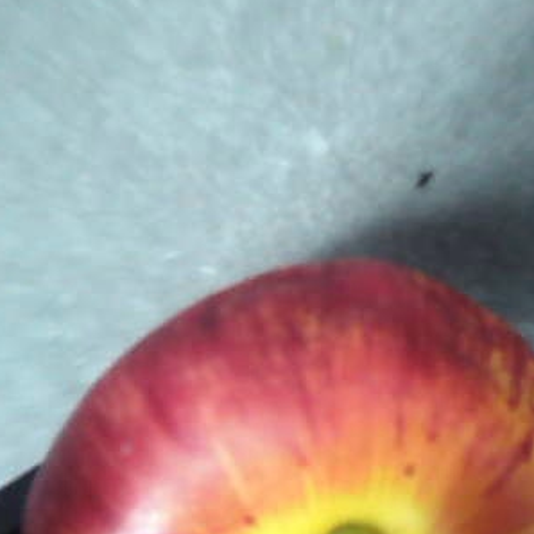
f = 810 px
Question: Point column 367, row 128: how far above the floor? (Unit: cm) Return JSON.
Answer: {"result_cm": 0.0}

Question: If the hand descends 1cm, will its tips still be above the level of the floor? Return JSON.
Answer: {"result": true}

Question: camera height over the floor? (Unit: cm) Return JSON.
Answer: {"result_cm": 14.7}

